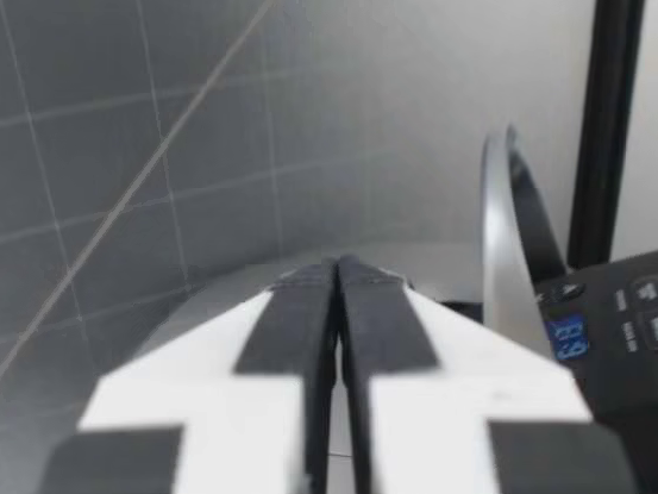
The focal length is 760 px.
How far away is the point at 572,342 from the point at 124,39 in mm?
207

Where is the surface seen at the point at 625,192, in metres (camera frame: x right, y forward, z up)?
(0.182, 0.462, 0.034)

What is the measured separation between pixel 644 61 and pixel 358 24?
7.23 inches

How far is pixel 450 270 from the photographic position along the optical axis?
332 millimetres

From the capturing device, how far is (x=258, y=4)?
32.5 centimetres

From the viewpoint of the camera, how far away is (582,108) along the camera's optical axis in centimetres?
43.9

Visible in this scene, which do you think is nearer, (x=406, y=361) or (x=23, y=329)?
(x=406, y=361)

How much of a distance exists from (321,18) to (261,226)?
0.336 ft

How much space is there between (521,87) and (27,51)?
25.2 centimetres

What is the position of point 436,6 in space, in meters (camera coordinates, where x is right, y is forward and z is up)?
(0.052, 0.366, 0.117)

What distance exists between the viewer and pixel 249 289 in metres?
0.34

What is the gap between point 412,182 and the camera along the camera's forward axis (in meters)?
0.41

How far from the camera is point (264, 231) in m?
0.37

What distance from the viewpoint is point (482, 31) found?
1.262 feet

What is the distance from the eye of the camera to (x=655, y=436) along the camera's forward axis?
205 millimetres

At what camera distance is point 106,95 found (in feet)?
1.02

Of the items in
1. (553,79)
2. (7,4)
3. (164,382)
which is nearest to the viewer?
(164,382)

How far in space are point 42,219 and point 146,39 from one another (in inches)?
3.44

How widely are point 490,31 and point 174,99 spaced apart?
6.62 inches

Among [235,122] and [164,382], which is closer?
[164,382]

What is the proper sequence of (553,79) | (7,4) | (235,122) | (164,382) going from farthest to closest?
(553,79), (235,122), (7,4), (164,382)

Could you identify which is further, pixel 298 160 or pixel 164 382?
pixel 298 160

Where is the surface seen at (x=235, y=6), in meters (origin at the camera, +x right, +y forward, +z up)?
(-0.040, 0.321, 0.102)
